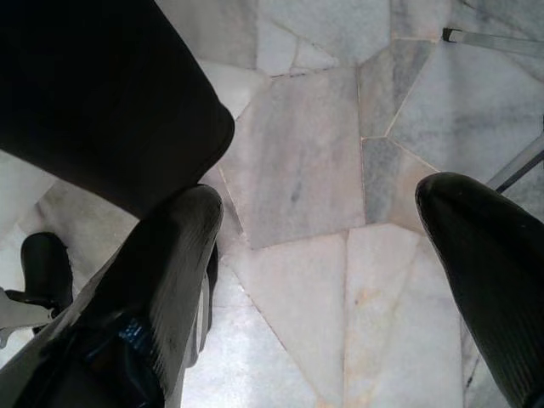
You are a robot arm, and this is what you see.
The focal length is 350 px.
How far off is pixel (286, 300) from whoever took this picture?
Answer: 25.3 in
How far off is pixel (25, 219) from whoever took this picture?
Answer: 22.8 in
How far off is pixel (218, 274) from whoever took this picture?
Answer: 24.7 in
